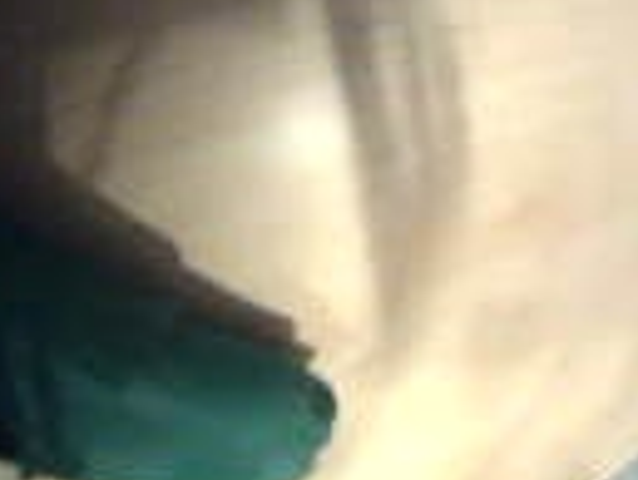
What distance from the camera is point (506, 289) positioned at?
87 mm

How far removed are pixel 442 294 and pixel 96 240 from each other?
0.237ft

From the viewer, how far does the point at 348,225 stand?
0.234ft

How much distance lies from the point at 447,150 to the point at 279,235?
36mm

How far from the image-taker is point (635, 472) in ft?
2.290

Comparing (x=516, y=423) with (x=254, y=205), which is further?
(x=516, y=423)

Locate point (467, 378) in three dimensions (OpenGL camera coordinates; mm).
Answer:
(41, -41, -100)

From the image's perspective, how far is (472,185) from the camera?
2.82 inches

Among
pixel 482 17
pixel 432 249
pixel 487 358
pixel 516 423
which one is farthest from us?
pixel 516 423

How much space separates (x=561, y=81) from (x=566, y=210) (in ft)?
0.108

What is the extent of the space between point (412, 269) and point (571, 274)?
5.2cm

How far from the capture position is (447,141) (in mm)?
67

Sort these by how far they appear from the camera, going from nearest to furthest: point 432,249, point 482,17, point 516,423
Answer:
1. point 482,17
2. point 432,249
3. point 516,423

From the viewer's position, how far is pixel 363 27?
0.056 metres

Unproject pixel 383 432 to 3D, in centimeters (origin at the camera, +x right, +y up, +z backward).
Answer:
(1.7, -5.7, -10.3)

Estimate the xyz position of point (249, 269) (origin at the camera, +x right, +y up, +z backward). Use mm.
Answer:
(-13, -6, -72)

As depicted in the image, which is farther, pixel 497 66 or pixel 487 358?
pixel 487 358

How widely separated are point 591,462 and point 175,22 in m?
0.277

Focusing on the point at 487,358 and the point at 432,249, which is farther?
the point at 487,358

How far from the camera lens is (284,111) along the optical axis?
0.061m

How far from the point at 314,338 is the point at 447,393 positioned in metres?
0.048

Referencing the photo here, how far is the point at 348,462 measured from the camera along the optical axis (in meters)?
0.108

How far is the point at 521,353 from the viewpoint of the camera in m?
0.100
